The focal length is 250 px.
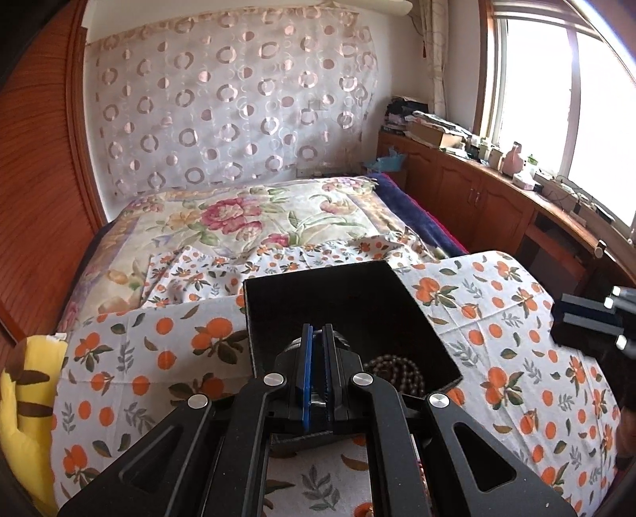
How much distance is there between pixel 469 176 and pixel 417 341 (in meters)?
1.451

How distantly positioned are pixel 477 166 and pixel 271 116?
149.2cm

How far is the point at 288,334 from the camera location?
21.4 centimetres

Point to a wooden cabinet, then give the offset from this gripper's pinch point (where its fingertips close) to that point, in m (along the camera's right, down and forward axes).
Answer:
[480, 200], offset (0.953, -0.447, 1.024)

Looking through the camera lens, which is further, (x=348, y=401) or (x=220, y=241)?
(x=220, y=241)

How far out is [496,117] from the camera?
4.011 ft

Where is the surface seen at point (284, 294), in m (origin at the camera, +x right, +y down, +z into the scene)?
(-0.028, 0.020, 0.204)

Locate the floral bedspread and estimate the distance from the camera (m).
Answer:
(239, 215), 0.957 m

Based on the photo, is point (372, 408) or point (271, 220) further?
point (271, 220)

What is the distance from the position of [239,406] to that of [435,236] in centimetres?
98.7

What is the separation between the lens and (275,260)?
731mm

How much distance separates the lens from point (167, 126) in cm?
133.0

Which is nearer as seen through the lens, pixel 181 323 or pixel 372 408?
pixel 372 408

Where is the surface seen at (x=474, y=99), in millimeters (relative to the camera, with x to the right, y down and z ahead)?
(1194, -1304, 1225)

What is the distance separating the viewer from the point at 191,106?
1311mm

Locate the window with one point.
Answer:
(557, 100)

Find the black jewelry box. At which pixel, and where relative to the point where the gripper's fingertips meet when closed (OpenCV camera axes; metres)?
(338,302), offset (0.019, -0.005, 0.093)

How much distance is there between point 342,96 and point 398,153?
2.151 feet

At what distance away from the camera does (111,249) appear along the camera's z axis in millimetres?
662

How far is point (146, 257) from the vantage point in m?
0.691

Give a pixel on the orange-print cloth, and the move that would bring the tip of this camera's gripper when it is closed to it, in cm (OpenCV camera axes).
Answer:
(131, 358), offset (-18.4, 5.2, 4.9)

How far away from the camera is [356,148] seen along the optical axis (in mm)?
1906
